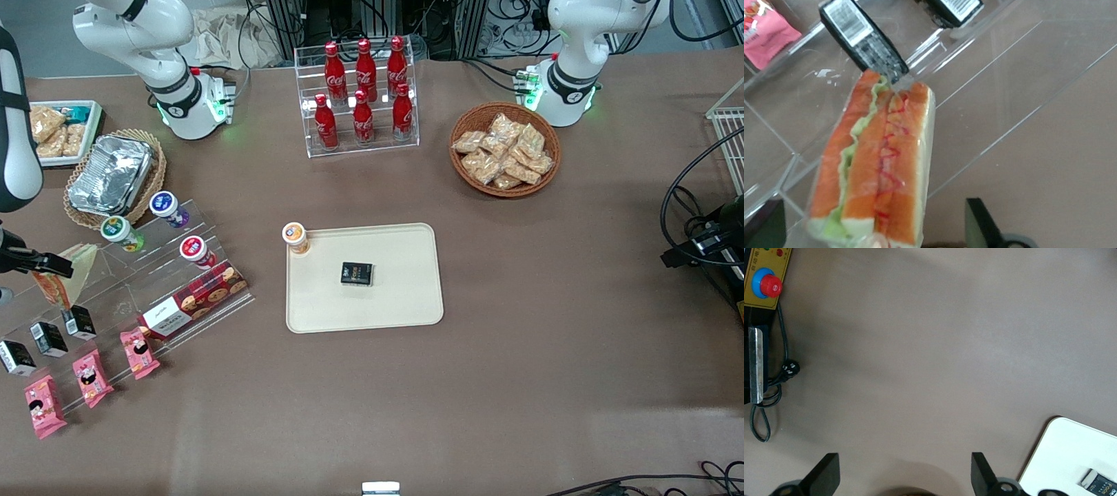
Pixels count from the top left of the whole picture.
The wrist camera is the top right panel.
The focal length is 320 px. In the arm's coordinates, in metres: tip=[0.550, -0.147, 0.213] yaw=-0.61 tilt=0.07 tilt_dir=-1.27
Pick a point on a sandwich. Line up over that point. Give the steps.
Sandwich: pixel (877, 167)
Where the gripper would land: (877, 202)
Gap right in the image ≈ 0.000 m
Gap up in the image ≈ 0.021 m
Image right, in the arm's axes = (cos(yaw), sin(yaw)) = (cos(-0.61), sin(-0.61)) = (0.820, -0.573)
Image up, in the arm's axes = (-sin(yaw), cos(yaw)) = (0.573, 0.820)
Move = gap right × image right + gap up × image up = 0.000 × (0.820, -0.573) + 0.021 × (0.573, 0.820) = (0.012, 0.017) m
Target = tip + move = (0.550, -0.147) + (0.012, 0.017) = (0.562, -0.130) m
Length of the move = √(0.012² + 0.017²) = 0.021 m
Lined up before the move (within 0.02 m)? 0.021 ≥ 0.02, so no
